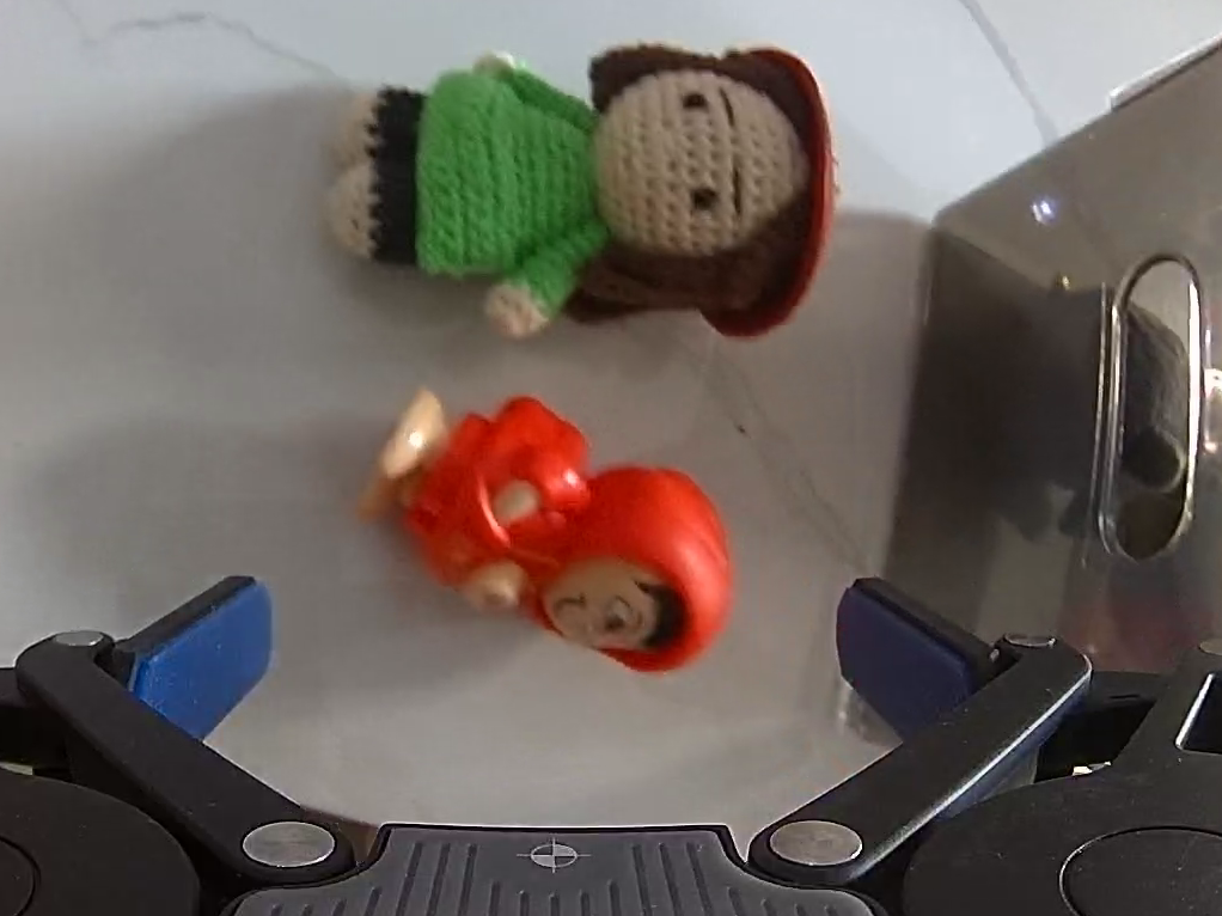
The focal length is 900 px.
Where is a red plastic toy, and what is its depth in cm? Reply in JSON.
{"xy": [618, 559], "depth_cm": 19.5}
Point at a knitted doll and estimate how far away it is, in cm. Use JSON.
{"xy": [684, 191], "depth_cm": 20.5}
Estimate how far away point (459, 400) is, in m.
0.238
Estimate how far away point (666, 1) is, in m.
0.285
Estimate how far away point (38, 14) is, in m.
0.217
